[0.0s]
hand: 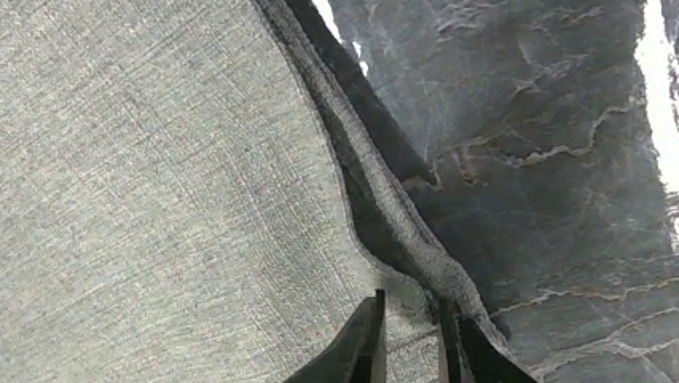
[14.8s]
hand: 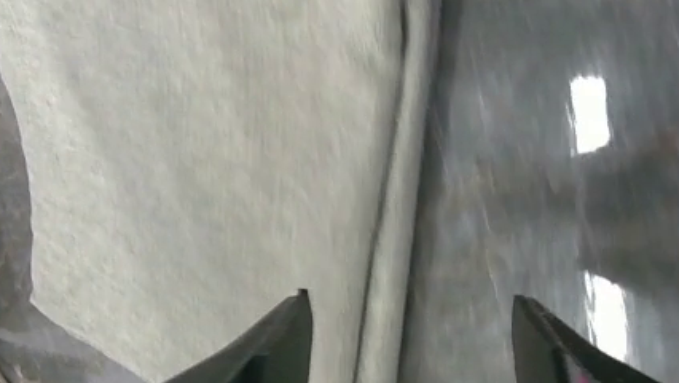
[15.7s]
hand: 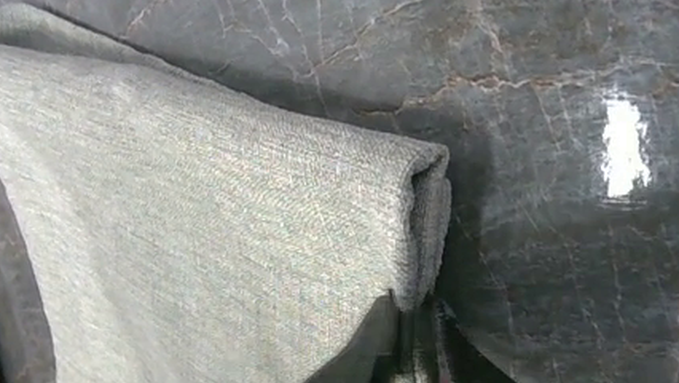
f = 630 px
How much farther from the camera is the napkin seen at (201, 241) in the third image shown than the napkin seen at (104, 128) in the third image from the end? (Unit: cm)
4.6 centimeters
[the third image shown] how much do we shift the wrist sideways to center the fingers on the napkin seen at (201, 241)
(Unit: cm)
left 6.8 centimeters
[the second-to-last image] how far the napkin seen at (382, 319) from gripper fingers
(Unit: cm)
~5.8 centimeters
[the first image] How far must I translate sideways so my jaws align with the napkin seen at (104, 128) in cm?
left 7.7 centimeters
